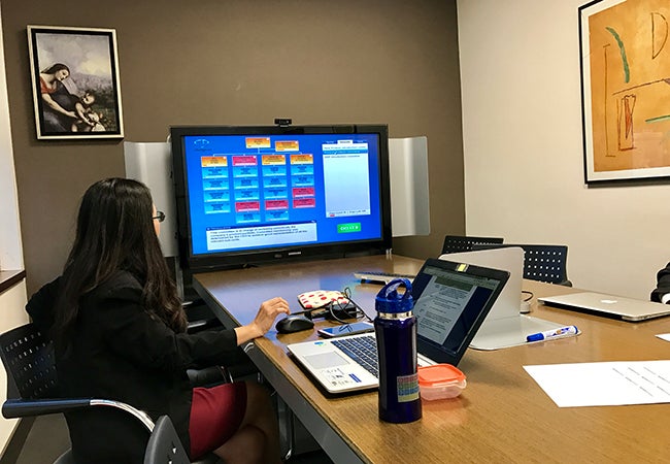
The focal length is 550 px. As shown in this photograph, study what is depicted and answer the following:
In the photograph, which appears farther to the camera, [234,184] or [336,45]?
[336,45]

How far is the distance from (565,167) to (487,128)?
29.1 inches

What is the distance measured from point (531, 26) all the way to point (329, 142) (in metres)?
1.39

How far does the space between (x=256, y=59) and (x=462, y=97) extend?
1.47 m

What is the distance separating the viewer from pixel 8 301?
263 centimetres

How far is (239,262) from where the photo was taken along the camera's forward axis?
292 cm

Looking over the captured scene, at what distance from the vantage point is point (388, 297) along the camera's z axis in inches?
34.2

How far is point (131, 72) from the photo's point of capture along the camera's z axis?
123 inches

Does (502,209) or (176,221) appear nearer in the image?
(176,221)

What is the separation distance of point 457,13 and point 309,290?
8.59 feet

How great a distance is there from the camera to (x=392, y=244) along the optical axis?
11.6 ft

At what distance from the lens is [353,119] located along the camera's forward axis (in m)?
3.62

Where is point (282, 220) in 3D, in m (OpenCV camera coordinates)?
(-0.28, -0.06, 3.01)

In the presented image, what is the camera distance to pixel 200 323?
7.26 feet

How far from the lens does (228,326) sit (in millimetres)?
1865

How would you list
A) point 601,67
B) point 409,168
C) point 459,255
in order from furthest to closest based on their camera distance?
point 409,168 → point 601,67 → point 459,255

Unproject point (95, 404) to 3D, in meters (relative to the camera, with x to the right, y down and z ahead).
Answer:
(-0.61, 0.44, 1.39)

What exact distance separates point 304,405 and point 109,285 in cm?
70

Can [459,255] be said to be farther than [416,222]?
No

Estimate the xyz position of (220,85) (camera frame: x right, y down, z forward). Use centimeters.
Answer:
(-69, -88, 332)

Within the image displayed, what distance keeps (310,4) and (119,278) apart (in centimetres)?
259

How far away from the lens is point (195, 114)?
3.27 m

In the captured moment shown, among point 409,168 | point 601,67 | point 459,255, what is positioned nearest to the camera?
point 459,255
